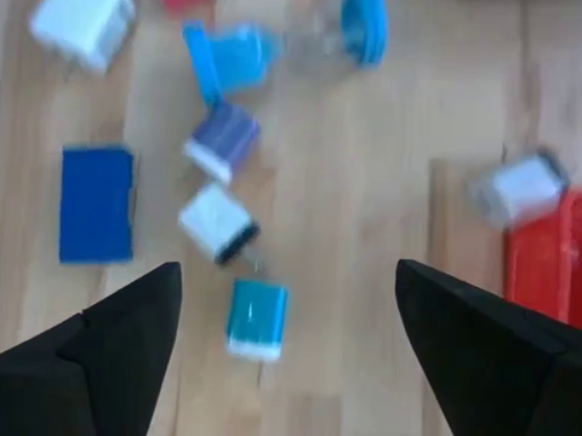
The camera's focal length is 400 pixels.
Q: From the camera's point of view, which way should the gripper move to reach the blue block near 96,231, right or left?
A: left
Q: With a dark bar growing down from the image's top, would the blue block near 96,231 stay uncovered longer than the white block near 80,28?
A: yes
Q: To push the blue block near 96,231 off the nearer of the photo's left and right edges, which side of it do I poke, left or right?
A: right
